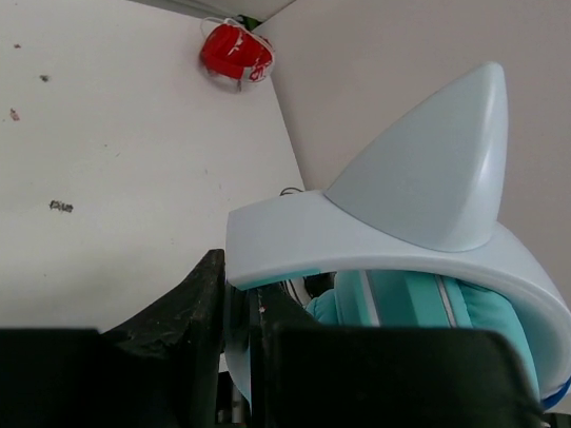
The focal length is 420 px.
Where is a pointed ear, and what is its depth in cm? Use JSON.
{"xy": [426, 185], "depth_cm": 10.2}
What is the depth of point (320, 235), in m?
0.109
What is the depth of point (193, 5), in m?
0.794
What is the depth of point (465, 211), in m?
0.102
